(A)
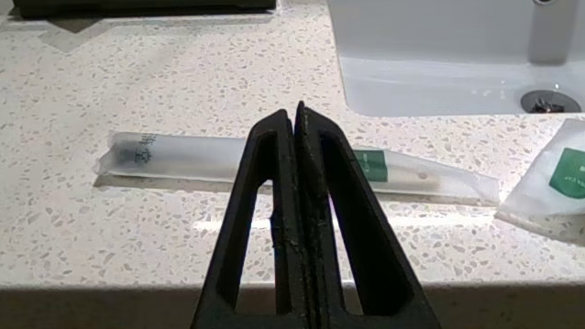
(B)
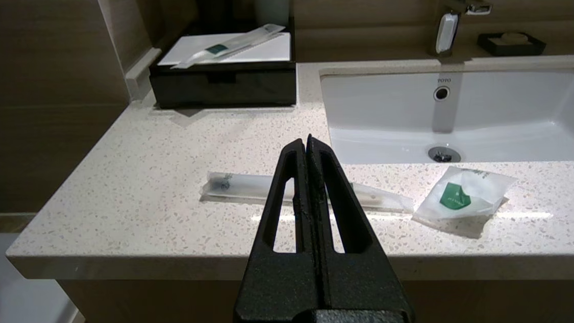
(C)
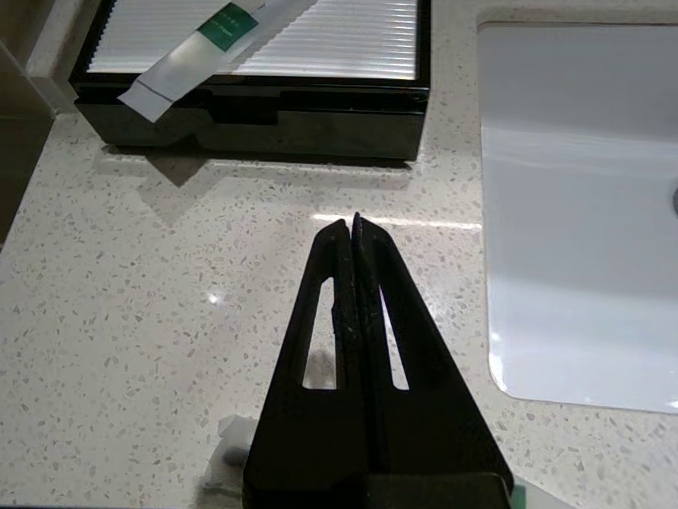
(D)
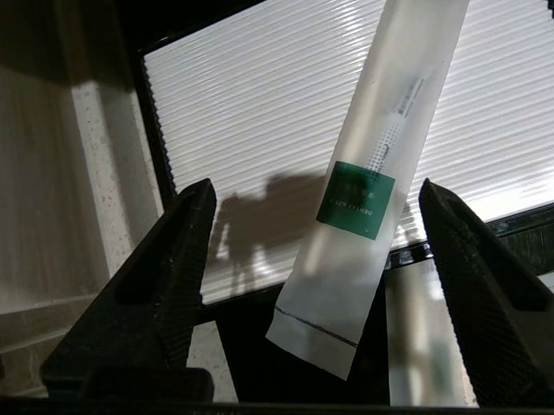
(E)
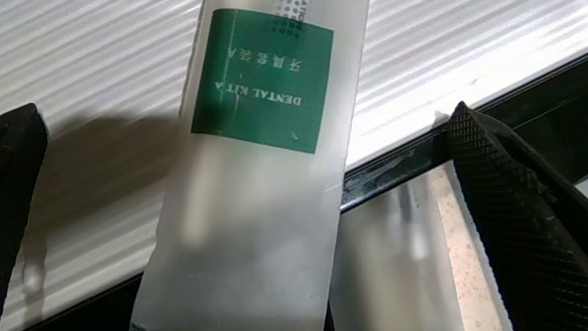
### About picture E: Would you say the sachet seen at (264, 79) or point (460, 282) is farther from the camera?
point (460, 282)

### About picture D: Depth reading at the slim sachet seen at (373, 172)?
161 millimeters

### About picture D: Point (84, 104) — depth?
249 millimeters

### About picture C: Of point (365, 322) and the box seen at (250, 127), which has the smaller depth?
point (365, 322)

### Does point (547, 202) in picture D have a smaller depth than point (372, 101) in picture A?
yes

